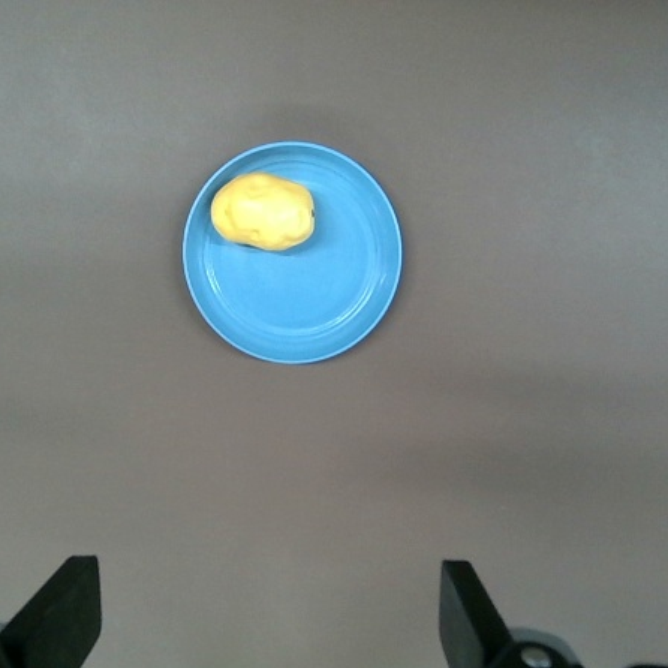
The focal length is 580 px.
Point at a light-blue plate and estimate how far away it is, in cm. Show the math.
Position in the image: (298, 306)
Opposite edges: (214, 174), (370, 330)
Size in pixels = √((370 − 214)² + (330 − 174)²) = 221 px
Physical size ≈ 20.2 cm
Depth = focal length × physical size ÷ size in pixels = 580 × 20.2 ÷ 221 = 53.0 cm
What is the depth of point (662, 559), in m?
0.609
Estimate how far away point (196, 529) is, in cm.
61.0
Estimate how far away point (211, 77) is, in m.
0.519
